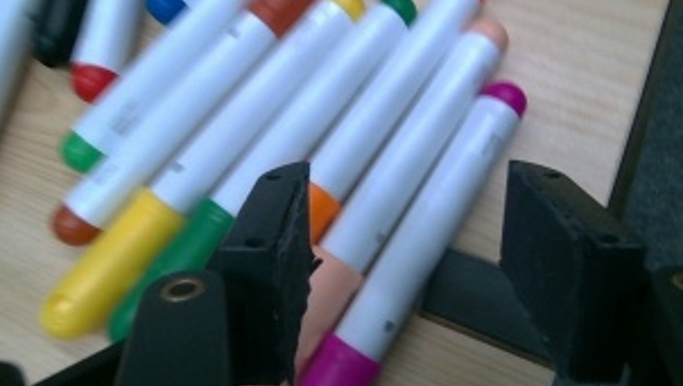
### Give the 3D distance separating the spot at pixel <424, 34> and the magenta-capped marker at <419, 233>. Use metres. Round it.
About 0.06 metres.

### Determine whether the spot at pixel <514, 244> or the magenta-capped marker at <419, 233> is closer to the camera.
The spot at pixel <514, 244>.

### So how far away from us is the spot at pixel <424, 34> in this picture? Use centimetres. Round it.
About 15 centimetres.

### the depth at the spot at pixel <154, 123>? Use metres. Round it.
About 0.16 metres.

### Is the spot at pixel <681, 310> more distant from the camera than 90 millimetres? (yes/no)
No.

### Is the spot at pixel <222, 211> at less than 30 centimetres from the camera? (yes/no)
Yes.

